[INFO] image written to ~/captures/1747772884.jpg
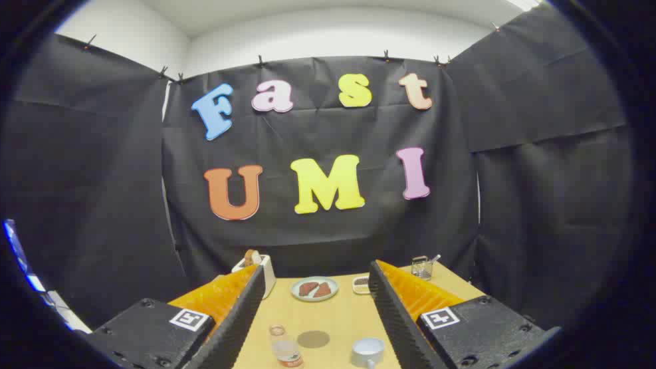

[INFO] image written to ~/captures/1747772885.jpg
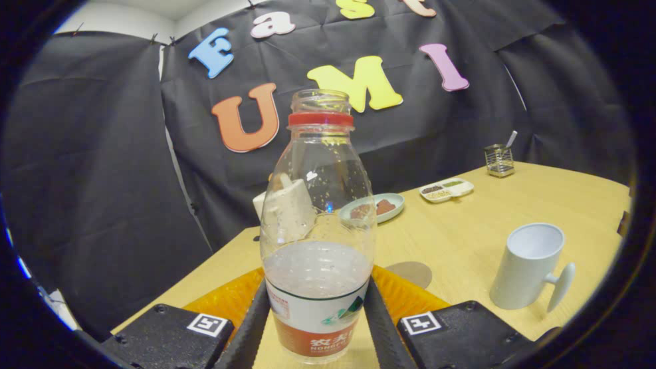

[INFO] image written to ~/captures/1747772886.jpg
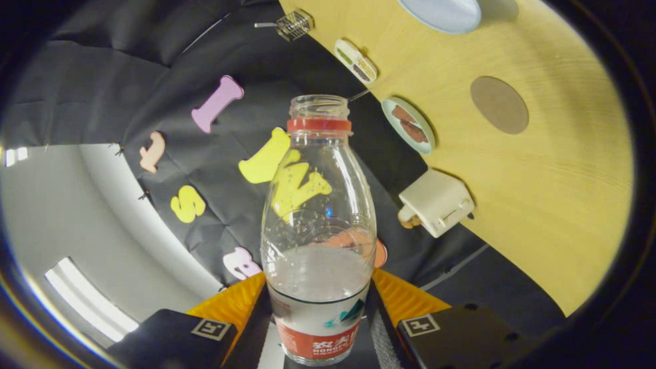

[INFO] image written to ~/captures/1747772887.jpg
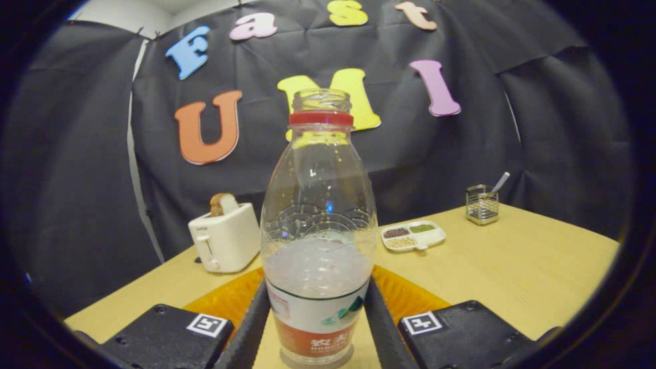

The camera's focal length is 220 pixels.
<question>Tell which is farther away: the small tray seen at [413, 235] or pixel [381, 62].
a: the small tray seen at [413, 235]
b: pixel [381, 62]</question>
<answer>b</answer>
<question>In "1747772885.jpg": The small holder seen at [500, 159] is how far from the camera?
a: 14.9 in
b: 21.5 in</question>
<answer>b</answer>
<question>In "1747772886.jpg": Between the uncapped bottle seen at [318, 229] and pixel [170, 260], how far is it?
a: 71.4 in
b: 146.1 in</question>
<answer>a</answer>
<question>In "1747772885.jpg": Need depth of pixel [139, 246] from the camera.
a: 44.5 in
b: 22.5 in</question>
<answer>b</answer>
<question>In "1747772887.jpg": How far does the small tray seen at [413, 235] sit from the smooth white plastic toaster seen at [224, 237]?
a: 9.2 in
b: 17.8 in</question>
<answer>b</answer>
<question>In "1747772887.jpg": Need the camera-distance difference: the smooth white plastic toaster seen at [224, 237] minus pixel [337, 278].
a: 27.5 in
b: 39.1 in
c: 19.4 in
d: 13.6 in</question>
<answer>d</answer>
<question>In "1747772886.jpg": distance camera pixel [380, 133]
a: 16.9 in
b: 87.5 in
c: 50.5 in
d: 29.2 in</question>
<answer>d</answer>
